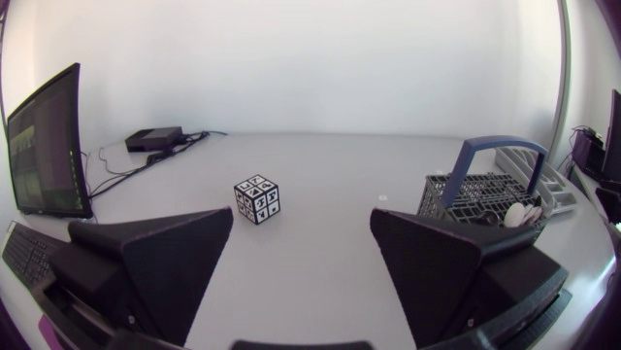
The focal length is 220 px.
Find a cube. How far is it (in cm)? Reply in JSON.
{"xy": [258, 198], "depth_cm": 37.3}
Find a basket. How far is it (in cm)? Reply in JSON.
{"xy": [476, 194], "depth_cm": 24.6}
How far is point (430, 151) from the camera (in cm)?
65.6
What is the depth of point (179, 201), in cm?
44.5
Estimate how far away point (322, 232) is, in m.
0.371
